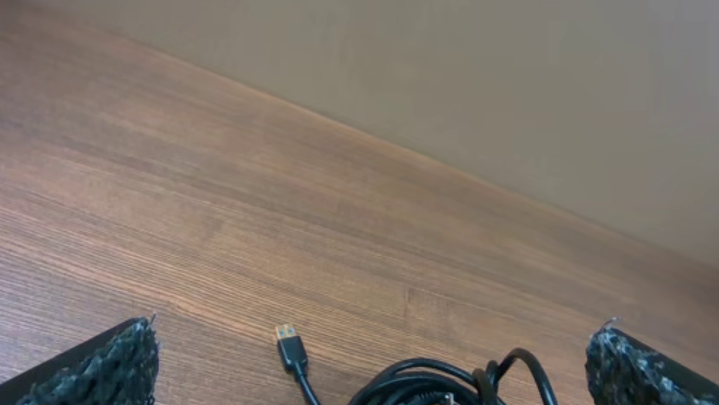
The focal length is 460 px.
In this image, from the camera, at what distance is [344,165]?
52.2cm

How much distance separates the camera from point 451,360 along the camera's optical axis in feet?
1.112

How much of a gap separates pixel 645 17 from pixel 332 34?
38.0 centimetres

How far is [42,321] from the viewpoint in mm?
254

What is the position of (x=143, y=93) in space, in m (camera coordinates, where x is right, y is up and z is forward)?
(-0.229, 0.116, 0.489)

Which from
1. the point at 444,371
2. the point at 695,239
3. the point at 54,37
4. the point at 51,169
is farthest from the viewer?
the point at 695,239

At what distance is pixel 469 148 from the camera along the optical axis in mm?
628

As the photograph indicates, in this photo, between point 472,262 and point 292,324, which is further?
point 472,262

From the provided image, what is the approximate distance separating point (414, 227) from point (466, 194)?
0.139 meters

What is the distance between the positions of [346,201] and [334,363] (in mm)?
194

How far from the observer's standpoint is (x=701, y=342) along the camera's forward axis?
19.38 inches

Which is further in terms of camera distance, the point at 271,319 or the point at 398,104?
the point at 398,104

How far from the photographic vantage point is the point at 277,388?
271 millimetres

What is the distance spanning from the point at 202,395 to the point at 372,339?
121mm

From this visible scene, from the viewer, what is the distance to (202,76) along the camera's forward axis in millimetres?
575

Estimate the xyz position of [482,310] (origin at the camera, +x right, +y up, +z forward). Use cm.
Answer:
(10.9, -9.4, 40.0)

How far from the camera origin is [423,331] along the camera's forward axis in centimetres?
35.3

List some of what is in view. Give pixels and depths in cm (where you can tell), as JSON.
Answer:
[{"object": "gold-tipped plug", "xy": [289, 342], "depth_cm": 29.1}, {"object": "cables", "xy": [464, 398]}]
